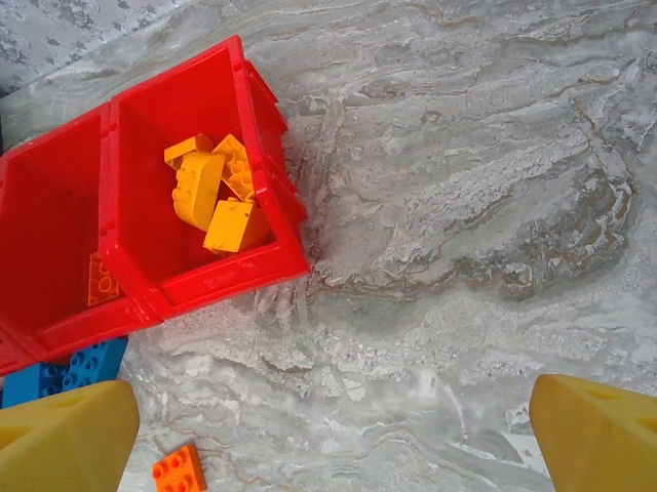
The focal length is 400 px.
For pointing at the orange lego near (179, 472), the required shift in the wrist image is down.
The gap between the jaw tips and the small blue square plastic brick near (94, 364) is about 29.2 centimetres.
The sideways correction needed to align the end effector with the orange lego near (179, 472) is 10.4 centimetres to the left.
